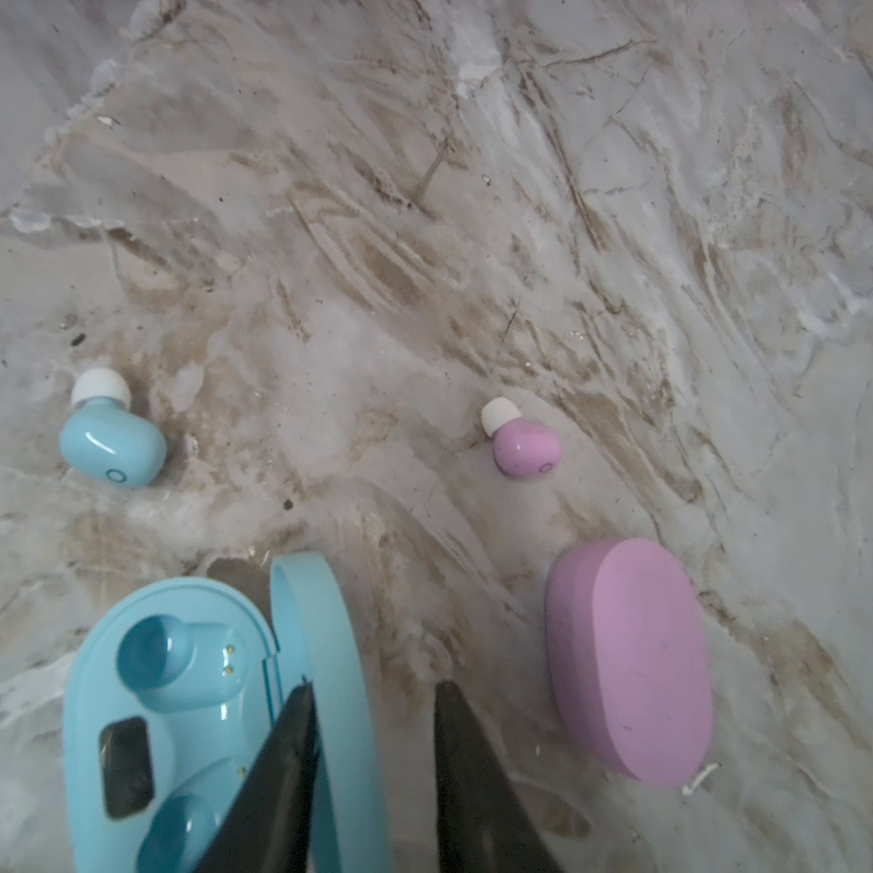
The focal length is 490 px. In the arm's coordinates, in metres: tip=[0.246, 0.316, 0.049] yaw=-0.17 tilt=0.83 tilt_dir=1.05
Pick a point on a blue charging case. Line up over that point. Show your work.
Blue charging case: pixel (180, 726)
Going straight down, the gripper lands at: (323, 683)
Offset right in the picture ~ -0.033 m
Offset up in the picture ~ -0.002 m
Picture right, in the arm's axes = (cos(yaw), sin(yaw)) = (cos(-0.17), sin(-0.17)) = (0.986, -0.169)
Picture up, in the arm's axes = (-sin(yaw), cos(yaw)) = (0.169, 0.986)
Move = offset right * picture right + offset up * picture up = -0.033 * (0.986, -0.169) + (-0.002) * (0.169, 0.986) = (-0.033, 0.004) m
Target = tip + move = (0.246, 0.316) + (-0.033, 0.004) = (0.213, 0.320) m
Distance to move = sqrt((-0.033)**2 + 0.004**2) = 0.033 m
Lined up to begin with (within 0.02 m)? 0.033 >= 0.02, so no
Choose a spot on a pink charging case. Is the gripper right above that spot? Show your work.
Pink charging case: pixel (633, 657)
Going straight down, the gripper lands at: (323, 683)
Offset right in the picture ~ 0.077 m
Offset up in the picture ~ 0.004 m
Picture right, in the arm's axes = (cos(yaw), sin(yaw)) = (cos(-0.17), sin(-0.17)) = (0.986, -0.169)
Picture up, in the arm's axes = (-sin(yaw), cos(yaw)) = (0.169, 0.986)
Move = offset right * picture right + offset up * picture up = 0.077 * (0.986, -0.169) + 0.004 * (0.169, 0.986) = (0.077, -0.009) m
Target = tip + move = (0.246, 0.316) + (0.077, -0.009) = (0.323, 0.307) m
Distance to move = sqrt(0.077**2 + (-0.009)**2) = 0.078 m
Lined up (within 0.02 m)? 0.078 >= 0.02, so no
